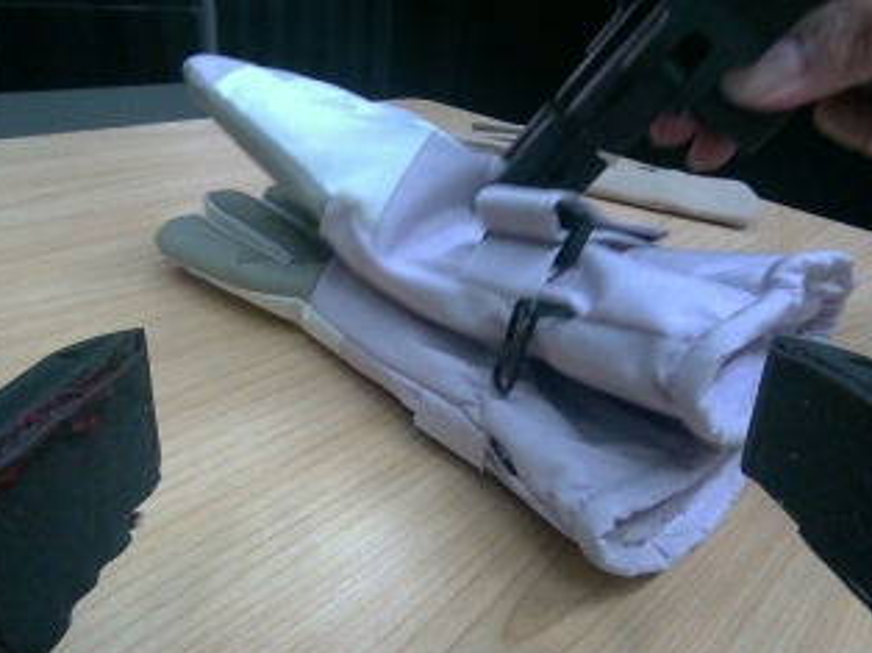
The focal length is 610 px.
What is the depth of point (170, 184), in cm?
37.7
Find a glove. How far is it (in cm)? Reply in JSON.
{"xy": [634, 487], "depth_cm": 15.0}
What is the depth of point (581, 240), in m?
0.17
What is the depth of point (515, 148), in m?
0.21
